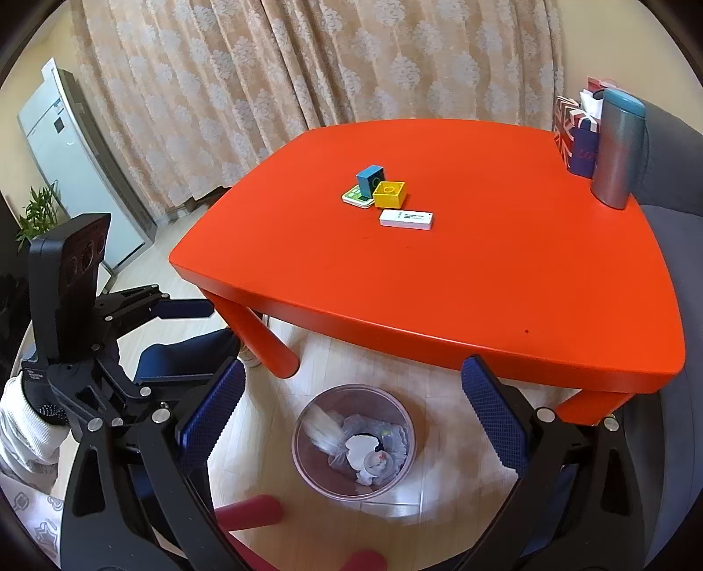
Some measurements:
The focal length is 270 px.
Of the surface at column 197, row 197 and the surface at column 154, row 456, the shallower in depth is the surface at column 154, row 456.
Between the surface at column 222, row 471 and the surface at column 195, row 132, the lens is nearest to the surface at column 222, row 471.
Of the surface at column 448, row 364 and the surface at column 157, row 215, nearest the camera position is the surface at column 448, row 364.
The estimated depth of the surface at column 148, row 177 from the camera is 1.48 meters.
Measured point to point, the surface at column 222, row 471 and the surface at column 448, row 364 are 0.80 meters apart.
